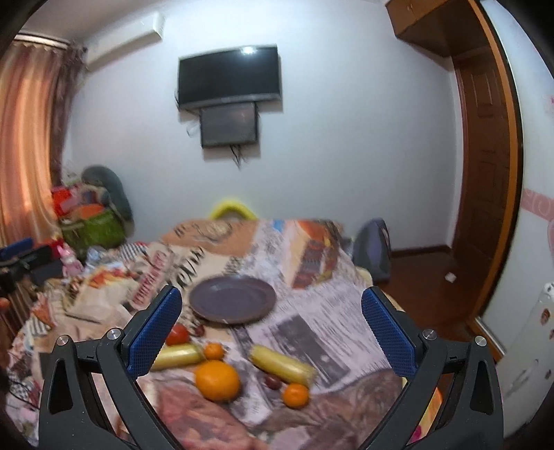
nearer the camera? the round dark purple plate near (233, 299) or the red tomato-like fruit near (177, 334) the red tomato-like fruit
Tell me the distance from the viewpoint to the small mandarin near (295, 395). 22.2 cm
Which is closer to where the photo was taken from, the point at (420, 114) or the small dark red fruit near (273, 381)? the small dark red fruit near (273, 381)
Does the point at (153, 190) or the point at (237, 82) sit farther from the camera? the point at (153, 190)
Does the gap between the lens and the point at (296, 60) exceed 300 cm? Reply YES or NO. NO
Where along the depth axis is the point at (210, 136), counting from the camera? 131.0 cm
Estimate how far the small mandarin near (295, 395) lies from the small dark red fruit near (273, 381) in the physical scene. 4.6 cm
